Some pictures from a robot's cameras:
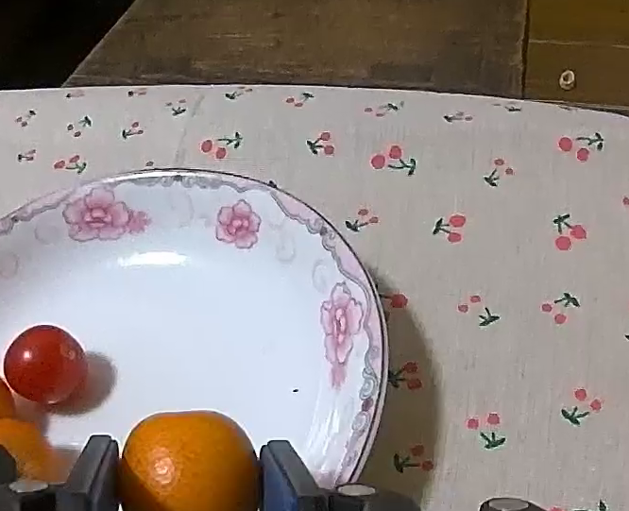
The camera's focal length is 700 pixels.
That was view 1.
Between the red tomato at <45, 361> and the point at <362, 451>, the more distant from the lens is the red tomato at <45, 361>.
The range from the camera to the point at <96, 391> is 0.237 metres.
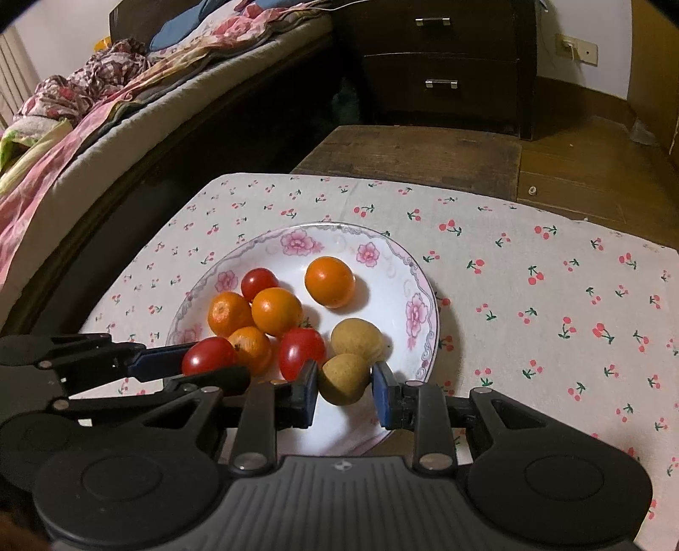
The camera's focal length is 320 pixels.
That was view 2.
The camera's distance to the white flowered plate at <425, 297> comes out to 0.180 metres.
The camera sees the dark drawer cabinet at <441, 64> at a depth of 0.676 metres.
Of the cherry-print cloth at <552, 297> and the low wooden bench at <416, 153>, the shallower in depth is the cherry-print cloth.
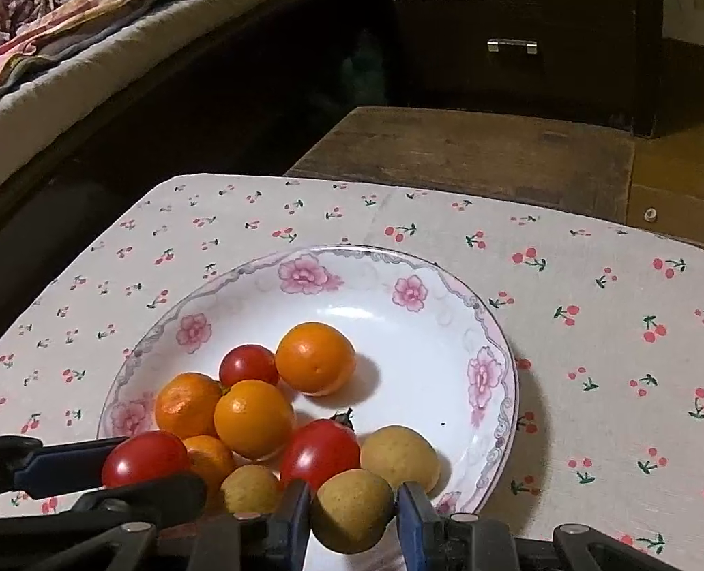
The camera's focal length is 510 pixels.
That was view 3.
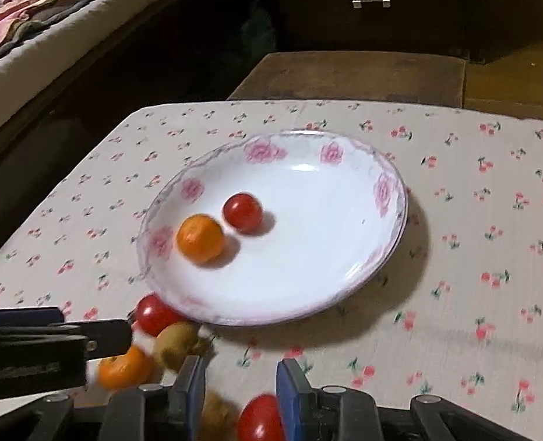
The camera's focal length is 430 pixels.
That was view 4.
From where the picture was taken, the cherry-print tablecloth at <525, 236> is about 0.266 metres away.
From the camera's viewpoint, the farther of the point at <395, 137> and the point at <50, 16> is the point at <50, 16>.
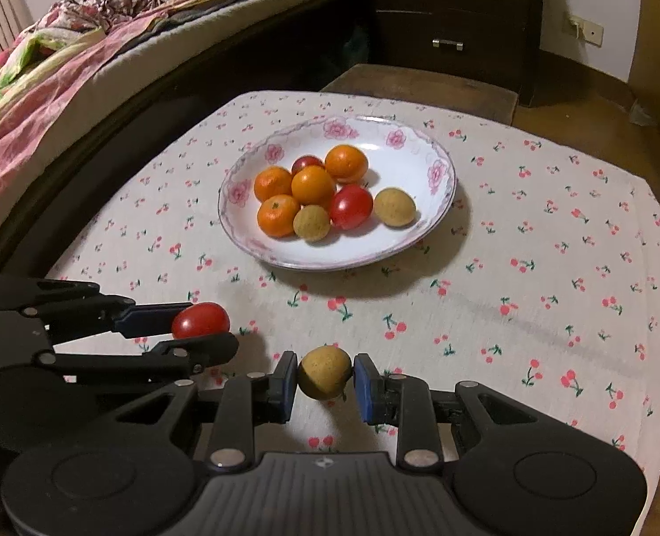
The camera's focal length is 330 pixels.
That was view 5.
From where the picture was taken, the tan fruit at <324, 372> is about 0.131 metres away.
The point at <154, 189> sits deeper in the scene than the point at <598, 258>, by 0.136 metres.
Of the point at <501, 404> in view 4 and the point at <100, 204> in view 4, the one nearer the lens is the point at <501, 404> in view 4.
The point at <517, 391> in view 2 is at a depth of 0.163 metres.
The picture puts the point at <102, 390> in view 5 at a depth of 0.091 metres.
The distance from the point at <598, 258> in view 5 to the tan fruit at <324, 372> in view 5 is 0.233 metres.
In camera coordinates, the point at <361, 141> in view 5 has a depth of 0.302 metres.
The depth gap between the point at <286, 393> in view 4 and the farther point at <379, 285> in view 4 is 0.155 metres.
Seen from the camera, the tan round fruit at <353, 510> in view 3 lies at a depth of 0.124 metres.
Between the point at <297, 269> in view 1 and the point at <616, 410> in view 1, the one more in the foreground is the point at <616, 410> in view 1.
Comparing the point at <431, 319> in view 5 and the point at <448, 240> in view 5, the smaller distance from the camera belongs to the point at <431, 319> in view 5.
